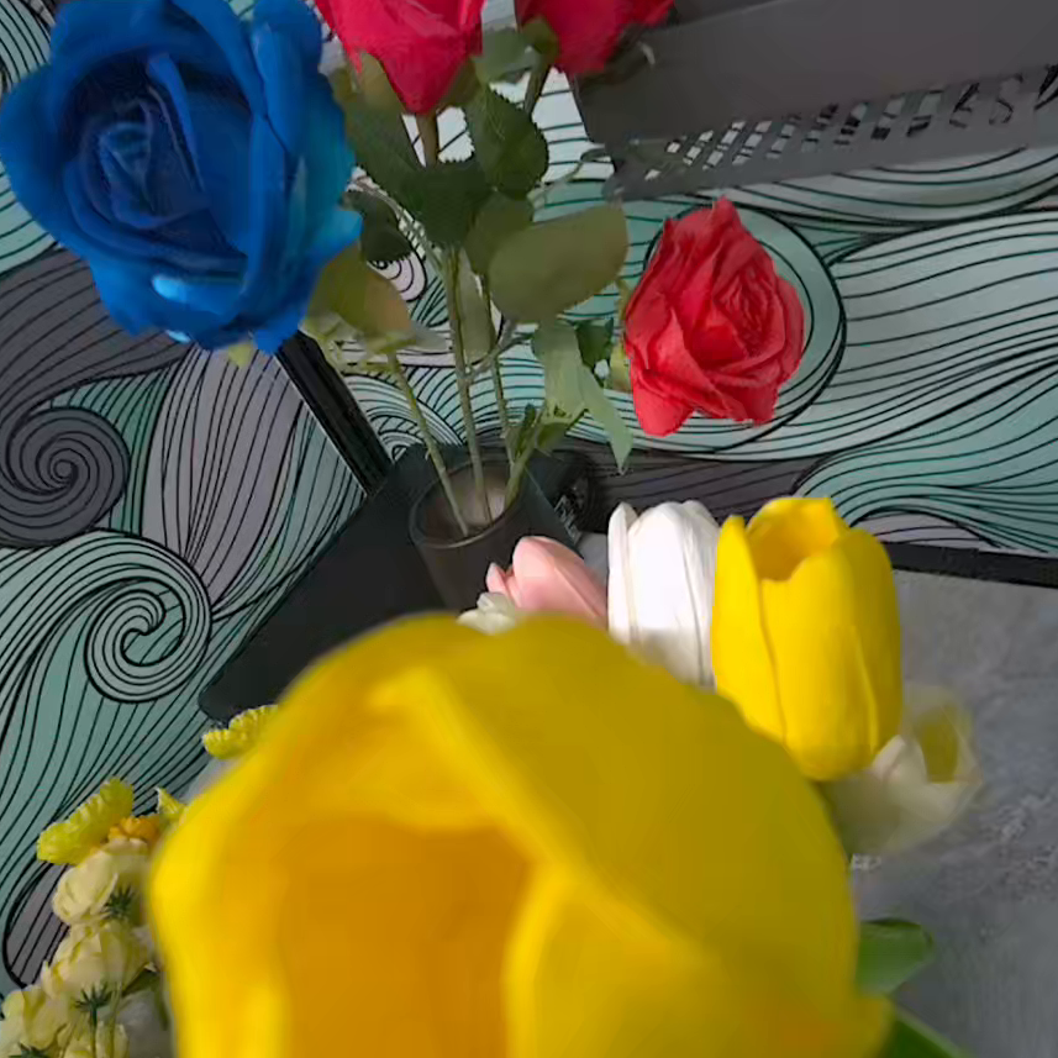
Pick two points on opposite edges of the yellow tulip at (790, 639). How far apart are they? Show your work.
Physical size: about 3.0 cm
Edge pixels: (711, 642), (898, 636)
Size in the image = sqrt((898 - 711)^2 + (642 - 636)^2) = 187 px
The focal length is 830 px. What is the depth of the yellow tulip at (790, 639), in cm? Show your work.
Distance = focal length * physical size / size in the image = 830 * 3.0 / 187 = 13.3 cm
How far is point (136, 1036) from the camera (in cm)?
48.7
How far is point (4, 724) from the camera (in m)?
0.598
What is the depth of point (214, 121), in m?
0.159
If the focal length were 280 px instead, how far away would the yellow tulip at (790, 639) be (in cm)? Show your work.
Distance = focal length * physical size / size in the image = 280 * 3.0 / 187 = 4.5 cm
